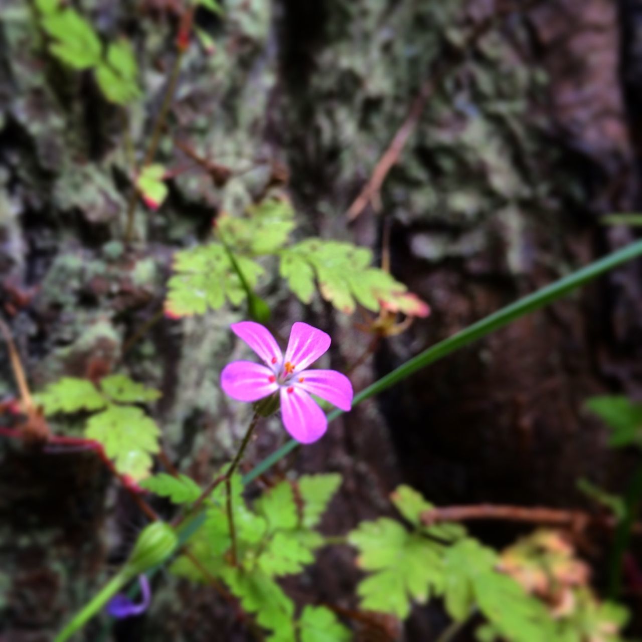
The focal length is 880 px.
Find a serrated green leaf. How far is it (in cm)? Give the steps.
Location: (338, 275)
Edge pixels: (281, 257), (424, 304)
Apparent size = √((424 − 281)² + (304 − 257)²) = 151 px
Actual size ≈ 2.2 cm
Distance from the camera = focal length × actual size / apparent size = 880 × 2.2 / 151 = 12.8 cm
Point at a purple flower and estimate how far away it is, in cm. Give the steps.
Location: (289, 377)
Edge pixels: (231, 327), (348, 410)
Apparent size = √((348 − 231)² + (410 − 327)²) = 143 px
Actual size ≈ 1.5 cm
Distance from the camera = focal length × actual size / apparent size = 880 × 1.5 / 143 = 9.2 cm
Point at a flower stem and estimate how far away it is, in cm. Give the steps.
Location: (229, 484)
Edge pixels: (231, 565), (256, 412)
Apparent size = √((256 − 231)² + (565 − 412)²) = 155 px
Actual size ≈ 1.8 cm
Distance from the camera = focal length × actual size / apparent size = 880 × 1.8 / 155 = 10.2 cm
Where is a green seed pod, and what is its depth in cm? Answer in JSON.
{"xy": [151, 547], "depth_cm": 11.2}
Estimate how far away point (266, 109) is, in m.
0.174
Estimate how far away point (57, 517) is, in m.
0.140
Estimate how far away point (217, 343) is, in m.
0.146
